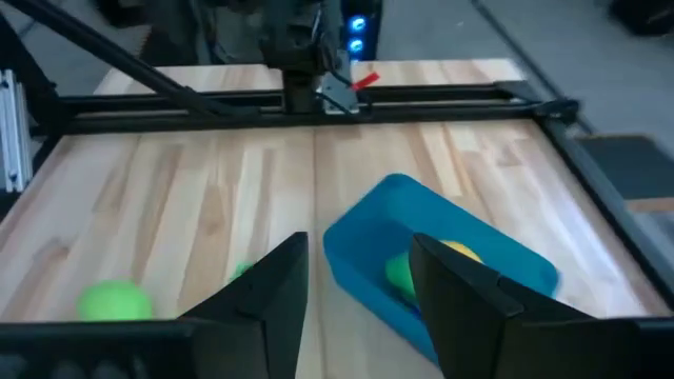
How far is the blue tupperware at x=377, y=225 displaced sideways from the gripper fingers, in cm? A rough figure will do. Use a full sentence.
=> In the left-right direction, the blue tupperware at x=377, y=225 is displaced from the claw by 4 cm to the right.
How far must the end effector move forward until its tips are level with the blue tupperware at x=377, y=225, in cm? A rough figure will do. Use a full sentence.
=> Looking down the gripper's axis, the fingertips are behind the blue tupperware at x=377, y=225 by 27 cm.
